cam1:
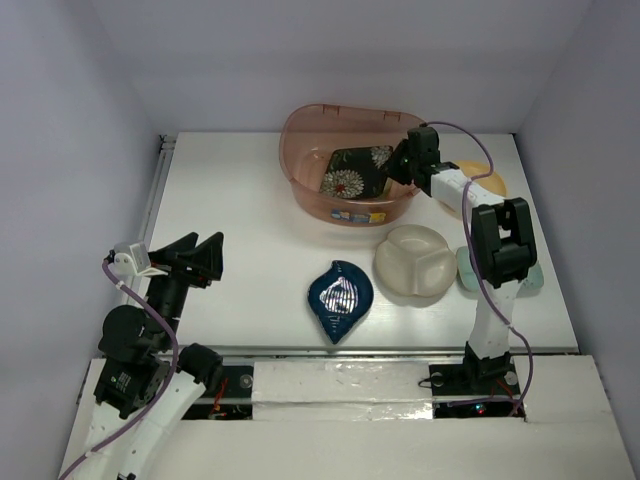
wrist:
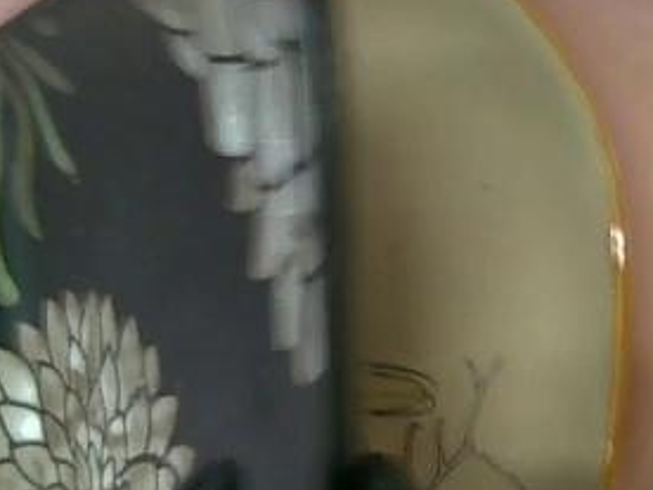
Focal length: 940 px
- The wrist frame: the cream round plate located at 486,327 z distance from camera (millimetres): 223
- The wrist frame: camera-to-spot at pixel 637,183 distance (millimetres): 203
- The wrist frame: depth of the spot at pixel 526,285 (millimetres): 218
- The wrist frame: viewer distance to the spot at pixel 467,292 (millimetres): 227
